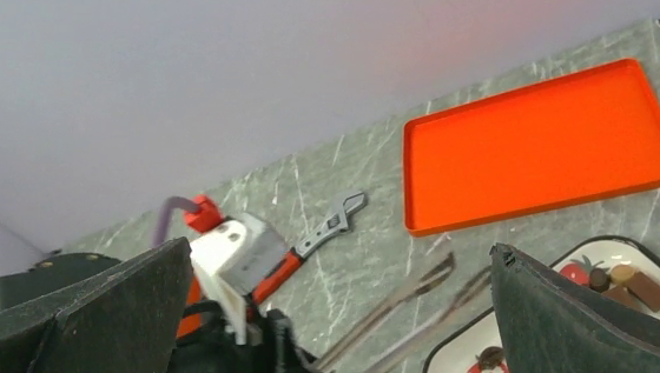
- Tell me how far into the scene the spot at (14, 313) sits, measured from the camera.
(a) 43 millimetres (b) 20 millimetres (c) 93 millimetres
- c
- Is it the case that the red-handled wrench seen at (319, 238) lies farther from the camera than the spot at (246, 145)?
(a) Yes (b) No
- b
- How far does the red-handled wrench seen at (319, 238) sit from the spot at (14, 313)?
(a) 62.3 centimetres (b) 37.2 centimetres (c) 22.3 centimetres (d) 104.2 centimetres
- a
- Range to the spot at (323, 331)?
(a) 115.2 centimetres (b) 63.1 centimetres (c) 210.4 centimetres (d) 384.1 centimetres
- b
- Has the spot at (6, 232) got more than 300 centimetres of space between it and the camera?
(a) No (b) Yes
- a
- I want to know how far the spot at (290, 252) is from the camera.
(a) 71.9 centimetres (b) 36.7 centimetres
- a
